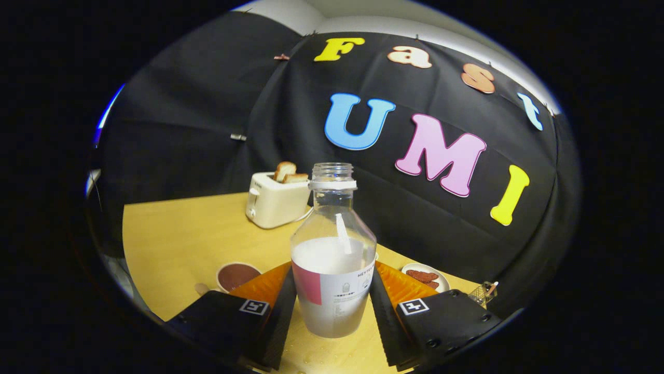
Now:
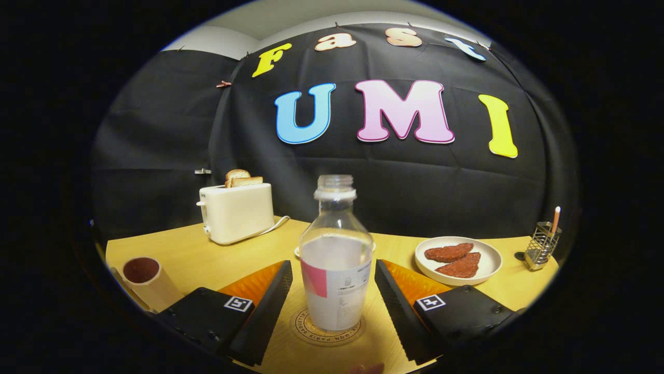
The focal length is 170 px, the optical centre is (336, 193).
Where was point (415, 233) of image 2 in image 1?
[406, 254]
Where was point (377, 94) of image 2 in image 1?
[427, 133]
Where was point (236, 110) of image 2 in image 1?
[288, 87]
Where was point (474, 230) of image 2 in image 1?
[445, 266]
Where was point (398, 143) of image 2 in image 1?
[424, 182]
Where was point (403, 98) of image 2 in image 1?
[447, 146]
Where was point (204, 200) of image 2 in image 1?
[258, 190]
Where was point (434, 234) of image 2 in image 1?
[417, 259]
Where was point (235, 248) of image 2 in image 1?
[274, 233]
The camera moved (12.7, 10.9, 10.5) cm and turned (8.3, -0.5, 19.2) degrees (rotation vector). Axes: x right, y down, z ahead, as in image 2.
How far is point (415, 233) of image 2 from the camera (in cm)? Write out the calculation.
In image 1: (406, 254)
Lens distortion: too large to triangulate
Depth by eye ≈ 51.9 cm
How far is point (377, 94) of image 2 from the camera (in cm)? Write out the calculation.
In image 1: (427, 133)
Lens distortion: too large to triangulate
Depth by eye ≈ 50.0 cm
